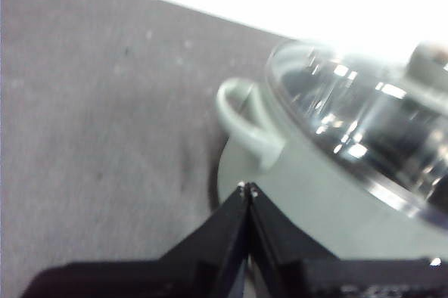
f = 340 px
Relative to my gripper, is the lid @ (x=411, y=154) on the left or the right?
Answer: right
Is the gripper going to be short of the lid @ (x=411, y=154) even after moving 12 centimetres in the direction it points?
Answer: yes
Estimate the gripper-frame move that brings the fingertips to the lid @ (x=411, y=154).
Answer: 15.6 centimetres right, then 7.0 centimetres down, then 18.3 centimetres forward
